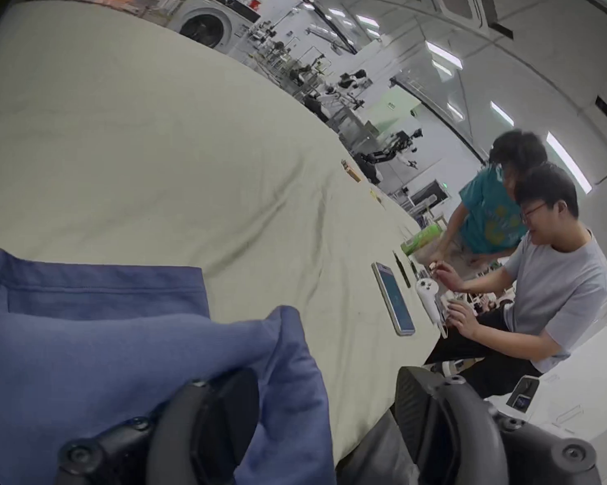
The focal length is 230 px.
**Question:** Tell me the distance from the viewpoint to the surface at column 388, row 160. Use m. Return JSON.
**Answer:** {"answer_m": 4.472}

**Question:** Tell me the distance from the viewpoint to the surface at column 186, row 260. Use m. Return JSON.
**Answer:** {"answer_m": 0.178}

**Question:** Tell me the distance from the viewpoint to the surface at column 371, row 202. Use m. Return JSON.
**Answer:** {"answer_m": 0.799}

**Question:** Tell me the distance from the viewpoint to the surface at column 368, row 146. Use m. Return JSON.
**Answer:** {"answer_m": 4.997}

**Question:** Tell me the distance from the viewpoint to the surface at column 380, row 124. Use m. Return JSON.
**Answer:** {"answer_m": 4.817}

